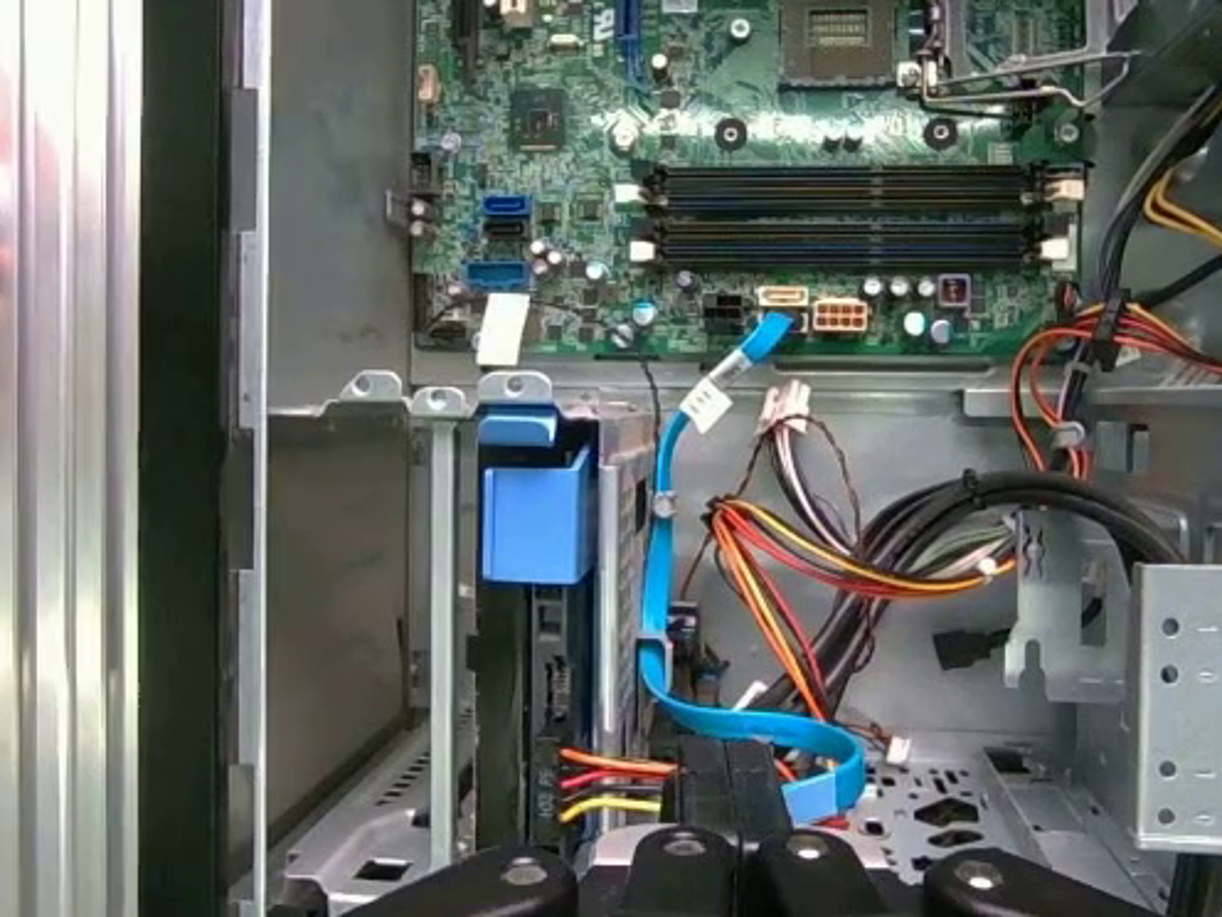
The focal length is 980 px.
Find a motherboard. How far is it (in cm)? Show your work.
Pixel: (752, 52)
Endpoints: (418, 76), (1083, 80)
Span in pixels = √((1083 - 418)² + (80 - 76)²) = 665 px
Physical span ≈ 23.7 cm
Depth = focal length · physical span / span in pixels = 980 · 23.7 / 665 = 34.9 cm
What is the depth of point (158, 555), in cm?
21.3
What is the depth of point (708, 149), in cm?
35.4
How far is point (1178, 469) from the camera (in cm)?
26.2
